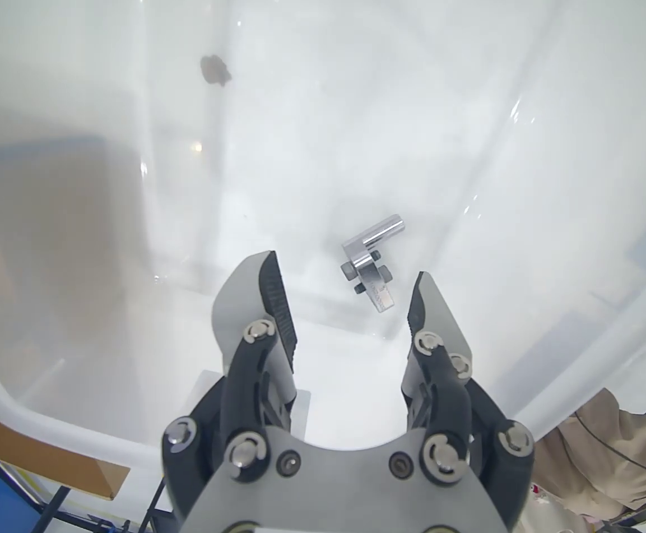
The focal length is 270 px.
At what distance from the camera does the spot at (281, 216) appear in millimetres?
145 mm
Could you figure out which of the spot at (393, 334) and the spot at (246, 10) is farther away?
the spot at (393, 334)
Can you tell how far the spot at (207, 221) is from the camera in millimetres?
150 mm
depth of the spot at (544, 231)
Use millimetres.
137 mm
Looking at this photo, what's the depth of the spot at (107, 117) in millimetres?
124 mm
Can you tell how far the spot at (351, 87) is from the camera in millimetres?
113 mm
